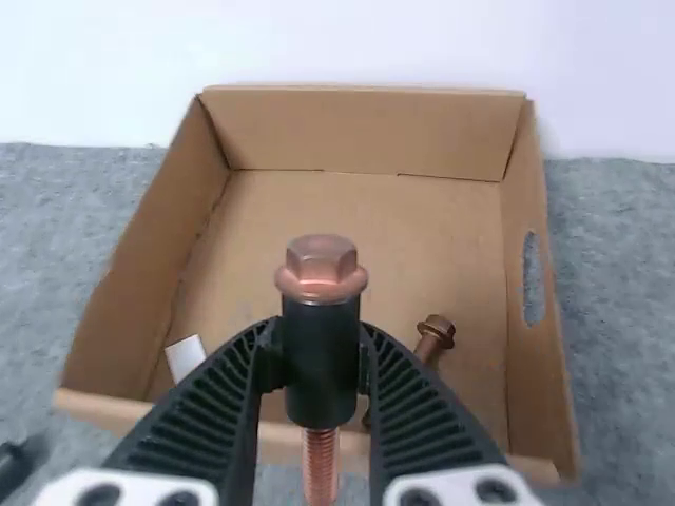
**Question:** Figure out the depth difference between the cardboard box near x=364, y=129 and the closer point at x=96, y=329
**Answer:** Approximately 7.6 cm.

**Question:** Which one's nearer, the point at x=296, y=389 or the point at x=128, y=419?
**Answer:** The point at x=296, y=389.

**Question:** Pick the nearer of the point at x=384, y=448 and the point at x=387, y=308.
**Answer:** The point at x=384, y=448.

